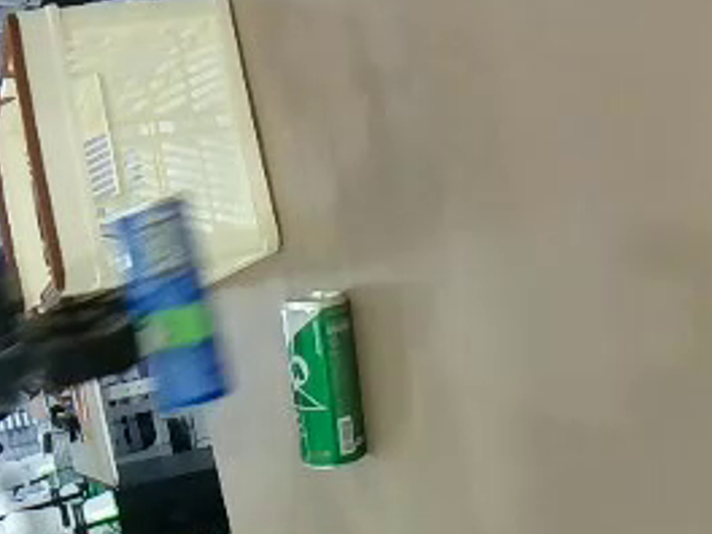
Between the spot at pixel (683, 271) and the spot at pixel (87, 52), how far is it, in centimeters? approx. 57.4 cm
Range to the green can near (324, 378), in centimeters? approx. 72.1 cm
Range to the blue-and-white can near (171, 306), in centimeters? approx. 58.0 cm
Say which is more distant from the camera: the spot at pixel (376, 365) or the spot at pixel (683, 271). the spot at pixel (376, 365)
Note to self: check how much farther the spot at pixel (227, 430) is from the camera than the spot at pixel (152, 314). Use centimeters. approx. 54.6 cm
